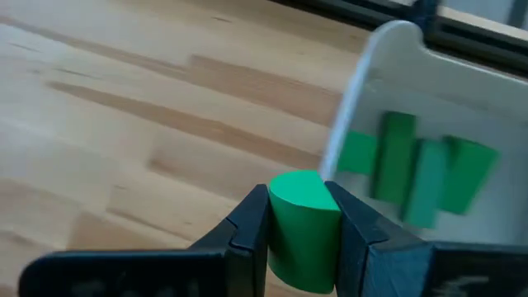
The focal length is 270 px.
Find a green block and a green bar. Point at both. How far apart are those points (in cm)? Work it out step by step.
Green block: pixel (473, 157), depth ≈ 21.9 cm
Green bar: pixel (398, 124), depth ≈ 23.0 cm
Offset in the image plane ≈ 6.4 cm
Depth offset = 23.0 - 21.9 = 1.1 cm
Total distance = √(offset in the image plane² + depth offset²) = √(6.4² + 1.1²) = 6.5 cm
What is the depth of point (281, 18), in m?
0.252
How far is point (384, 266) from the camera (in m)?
0.055
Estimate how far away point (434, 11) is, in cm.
21.9
